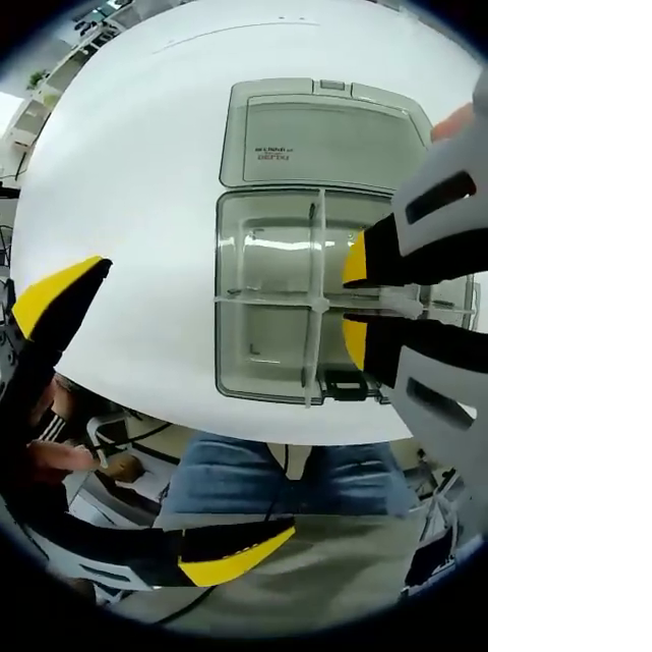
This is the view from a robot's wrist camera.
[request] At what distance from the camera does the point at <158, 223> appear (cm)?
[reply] 17
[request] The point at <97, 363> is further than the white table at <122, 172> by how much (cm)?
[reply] 4
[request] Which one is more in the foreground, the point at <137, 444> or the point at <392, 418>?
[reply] point at <392, 418>
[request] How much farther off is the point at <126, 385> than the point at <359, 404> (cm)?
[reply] 5
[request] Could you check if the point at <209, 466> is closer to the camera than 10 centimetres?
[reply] No.
